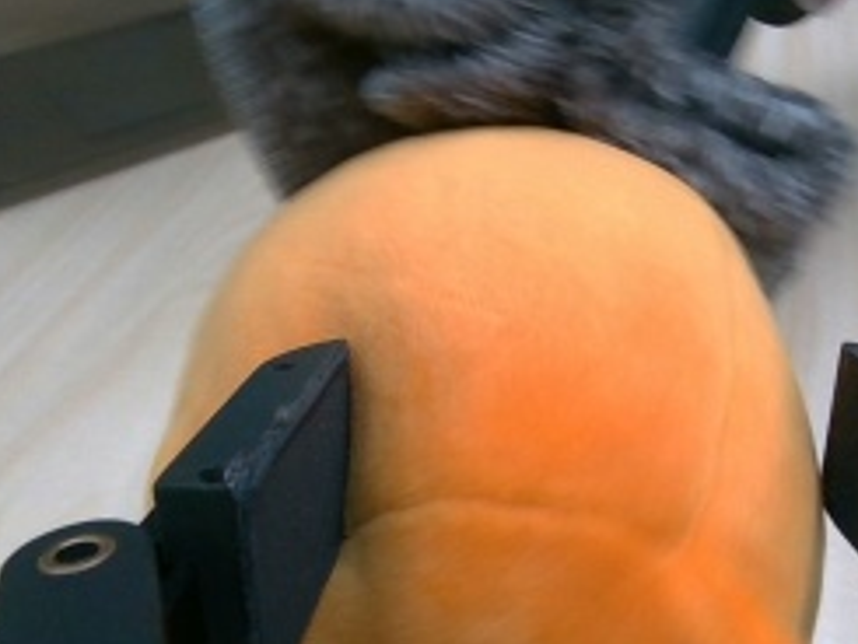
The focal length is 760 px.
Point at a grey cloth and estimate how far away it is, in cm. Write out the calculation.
Position in the image: (372, 47)
Opposite edges: (197, 11), (836, 120)
Apparent size = sqrt((836 - 197)^2 + (120 - 11)^2) = 648 px
Real size ≈ 11.3 cm
Depth = focal length * real size / apparent size = 760 * 11.3 / 648 = 13.3 cm
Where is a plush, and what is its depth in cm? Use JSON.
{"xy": [565, 617], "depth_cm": 7.7}
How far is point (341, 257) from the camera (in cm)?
9.4
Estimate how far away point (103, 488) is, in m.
0.199
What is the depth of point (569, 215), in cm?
9.3
